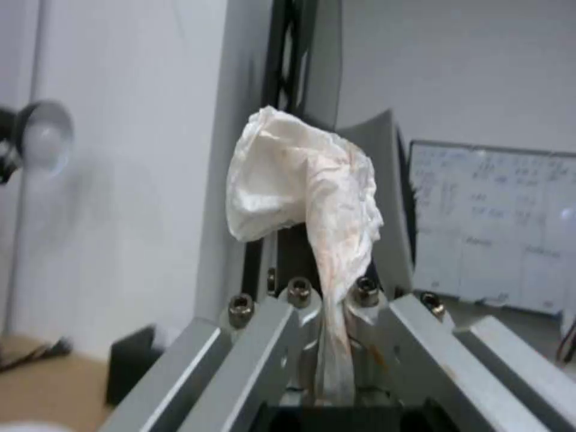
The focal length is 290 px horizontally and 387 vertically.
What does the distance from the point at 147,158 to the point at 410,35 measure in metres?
2.552

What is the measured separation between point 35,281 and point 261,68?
30.80 inches

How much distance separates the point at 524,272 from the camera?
2341 millimetres

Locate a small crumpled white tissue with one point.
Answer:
(303, 193)

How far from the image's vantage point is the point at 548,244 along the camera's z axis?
91.43 inches

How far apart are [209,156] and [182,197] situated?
0.333 ft

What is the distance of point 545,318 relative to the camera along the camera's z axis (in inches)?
92.26

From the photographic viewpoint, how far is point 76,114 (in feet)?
2.503

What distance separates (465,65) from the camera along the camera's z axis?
246.1 cm

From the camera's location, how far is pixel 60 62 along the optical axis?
772 mm

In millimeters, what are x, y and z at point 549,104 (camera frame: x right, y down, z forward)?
(2101, -680, 2334)

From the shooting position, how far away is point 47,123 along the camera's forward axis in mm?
595

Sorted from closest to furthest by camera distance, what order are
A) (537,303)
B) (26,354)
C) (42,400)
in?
(42,400) → (26,354) → (537,303)

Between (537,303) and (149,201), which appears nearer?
(149,201)

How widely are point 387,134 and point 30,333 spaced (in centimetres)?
146.6

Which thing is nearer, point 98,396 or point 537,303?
point 98,396

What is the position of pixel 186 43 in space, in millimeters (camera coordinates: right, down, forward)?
(-254, -320, 714)

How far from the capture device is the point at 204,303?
2.500 feet
